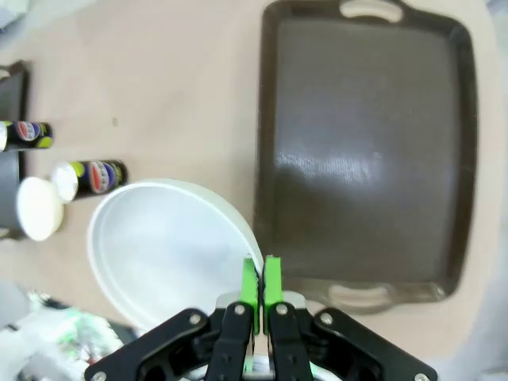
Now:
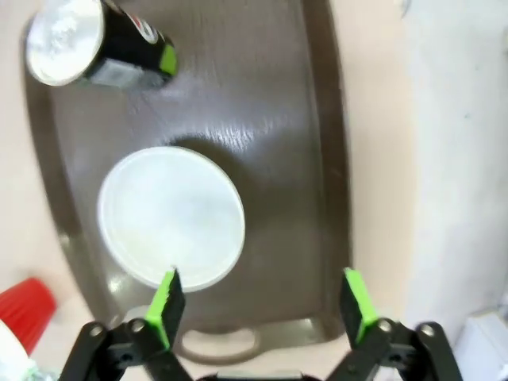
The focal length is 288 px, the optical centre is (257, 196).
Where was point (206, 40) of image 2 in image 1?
[404, 69]
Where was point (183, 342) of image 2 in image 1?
[331, 294]
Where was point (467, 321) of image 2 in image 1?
[482, 377]
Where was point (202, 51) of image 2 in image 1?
[400, 75]
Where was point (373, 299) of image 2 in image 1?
[469, 273]
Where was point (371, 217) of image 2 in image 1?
[478, 206]
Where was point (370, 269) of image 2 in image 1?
[472, 246]
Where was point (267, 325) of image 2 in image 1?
[398, 284]
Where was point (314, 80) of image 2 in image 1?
[459, 110]
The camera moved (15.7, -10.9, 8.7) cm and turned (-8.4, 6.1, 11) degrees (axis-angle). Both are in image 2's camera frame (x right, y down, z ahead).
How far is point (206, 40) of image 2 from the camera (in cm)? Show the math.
Match in image 1: (404, 69)
Lens distortion: too large to triangulate
Estimated depth: about 21.0 cm
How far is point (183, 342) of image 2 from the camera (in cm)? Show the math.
Match in image 1: (331, 294)
Lens distortion: too large to triangulate
Estimated depth: about 29.6 cm
